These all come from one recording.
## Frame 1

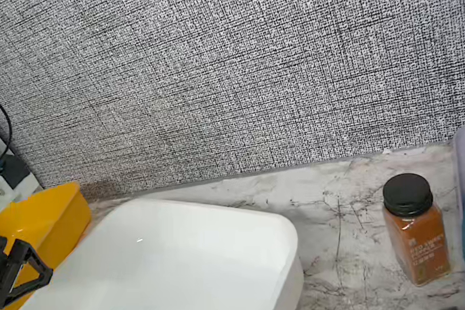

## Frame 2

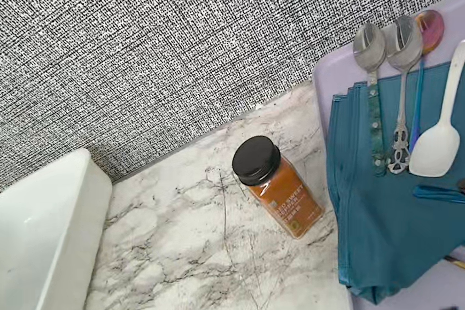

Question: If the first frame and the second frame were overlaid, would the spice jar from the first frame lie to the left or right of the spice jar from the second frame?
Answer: Right

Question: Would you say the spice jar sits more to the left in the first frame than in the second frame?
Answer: No

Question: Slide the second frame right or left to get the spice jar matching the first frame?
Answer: Right

